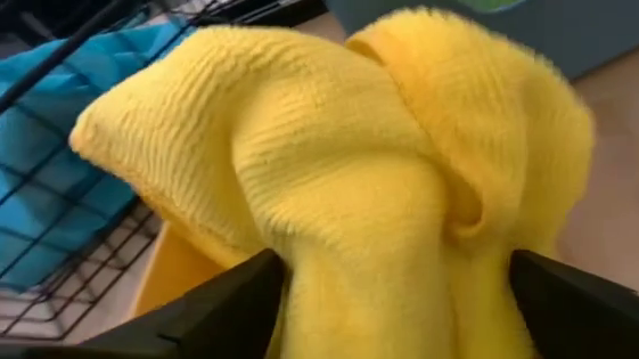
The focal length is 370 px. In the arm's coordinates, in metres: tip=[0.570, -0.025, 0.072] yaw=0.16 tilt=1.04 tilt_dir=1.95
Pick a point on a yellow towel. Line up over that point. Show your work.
Yellow towel: at (385, 298)
Spot straight below the gripper: (399, 273)
Error right in the picture ≈ 0.003 m
Error up in the picture ≈ -0.019 m
Picture right, in the arm's axes = (cos(yaw), sin(yaw)) = (cos(0.16), sin(0.16)) = (0.987, 0.159)
Picture up, in the arm's axes = (-sin(yaw), cos(yaw)) = (-0.159, 0.987)
Move = error right × picture right + error up × picture up = 0.003 × (0.987, 0.159) + (-0.019) × (-0.159, 0.987) = (0.006, -0.018) m
New position = tip + move = (0.570, -0.025) + (0.006, -0.018) = (0.576, -0.043) m
Distance to move = √(0.006² + (-0.018)²) = 0.019 m
Lined up already (within 0.02 m)? 0.019 < 0.02, so yes
